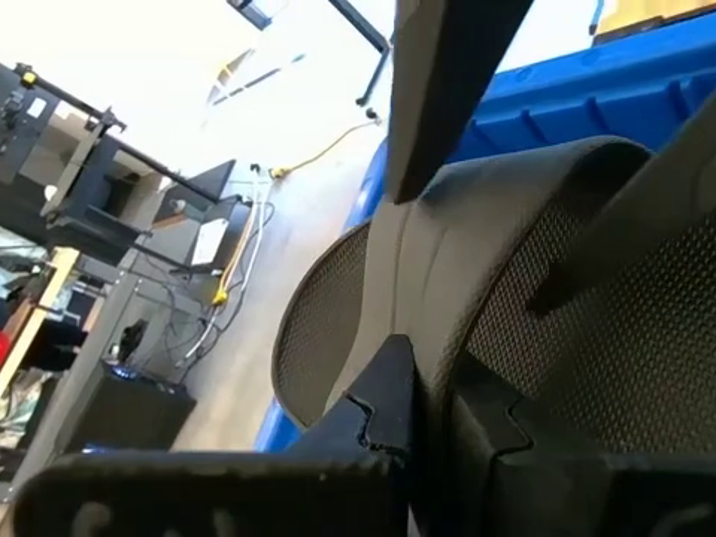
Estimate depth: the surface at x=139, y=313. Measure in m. Around 2.90m
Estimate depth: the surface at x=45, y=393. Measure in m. Around 2.71m
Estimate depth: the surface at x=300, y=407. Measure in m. Around 0.17m
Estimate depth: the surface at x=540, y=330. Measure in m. Around 0.14m
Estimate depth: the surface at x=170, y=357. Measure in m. Around 2.83m
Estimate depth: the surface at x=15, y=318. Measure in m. Around 2.41m
